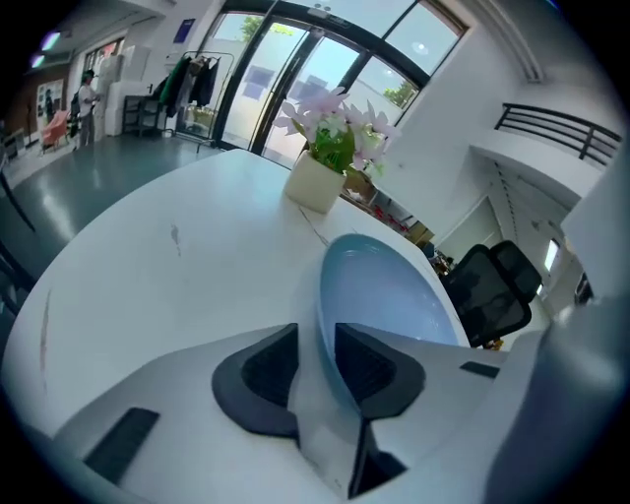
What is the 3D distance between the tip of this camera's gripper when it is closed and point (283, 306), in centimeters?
4.0

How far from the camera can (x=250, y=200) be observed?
19.7cm

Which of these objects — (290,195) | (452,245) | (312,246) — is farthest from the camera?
(452,245)

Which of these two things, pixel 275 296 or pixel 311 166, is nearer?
pixel 275 296

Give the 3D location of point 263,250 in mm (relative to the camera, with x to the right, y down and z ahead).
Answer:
(-56, -1, 157)

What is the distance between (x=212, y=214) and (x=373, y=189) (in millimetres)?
1992

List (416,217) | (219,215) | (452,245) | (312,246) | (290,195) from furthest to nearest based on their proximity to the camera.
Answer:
(452,245)
(416,217)
(290,195)
(312,246)
(219,215)

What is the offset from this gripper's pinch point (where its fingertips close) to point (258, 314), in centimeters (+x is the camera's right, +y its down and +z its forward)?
(-5.4, -0.2, 0.1)

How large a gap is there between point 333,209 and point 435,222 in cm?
318.3

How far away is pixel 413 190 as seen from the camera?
2087 millimetres

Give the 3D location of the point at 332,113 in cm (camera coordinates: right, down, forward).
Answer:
(2.3, -18.3, 15.5)

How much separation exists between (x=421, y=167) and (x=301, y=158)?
8.499 feet

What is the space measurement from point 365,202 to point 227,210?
75.89 inches

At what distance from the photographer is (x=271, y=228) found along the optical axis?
0.183m

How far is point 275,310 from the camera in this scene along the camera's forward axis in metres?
0.120

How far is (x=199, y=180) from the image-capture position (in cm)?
16.8

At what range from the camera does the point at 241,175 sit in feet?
0.744

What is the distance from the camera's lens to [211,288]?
105 millimetres

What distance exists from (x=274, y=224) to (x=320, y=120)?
154mm

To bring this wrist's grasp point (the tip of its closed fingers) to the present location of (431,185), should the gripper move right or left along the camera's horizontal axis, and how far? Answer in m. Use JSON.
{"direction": "right", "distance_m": 1.929}

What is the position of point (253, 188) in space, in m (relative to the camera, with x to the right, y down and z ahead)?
(-0.100, -0.101, 0.220)

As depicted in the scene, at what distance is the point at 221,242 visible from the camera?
13.5cm

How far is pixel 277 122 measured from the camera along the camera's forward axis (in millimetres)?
211

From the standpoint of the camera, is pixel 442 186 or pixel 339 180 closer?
pixel 339 180

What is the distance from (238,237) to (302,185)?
140mm

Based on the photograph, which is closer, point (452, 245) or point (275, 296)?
point (275, 296)
